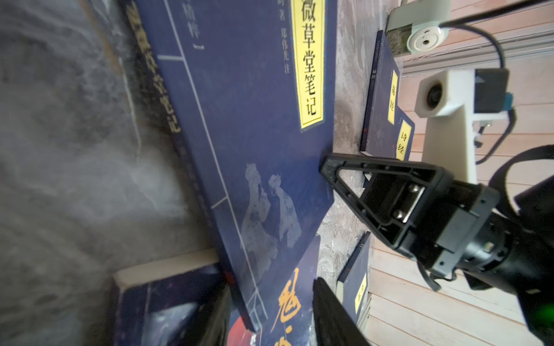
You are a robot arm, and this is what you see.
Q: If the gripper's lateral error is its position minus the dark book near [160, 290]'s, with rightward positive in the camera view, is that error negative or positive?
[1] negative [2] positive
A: 2
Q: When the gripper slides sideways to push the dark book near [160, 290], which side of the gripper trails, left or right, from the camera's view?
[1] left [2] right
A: 2
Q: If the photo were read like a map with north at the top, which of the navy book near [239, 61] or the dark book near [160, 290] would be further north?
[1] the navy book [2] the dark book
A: 1
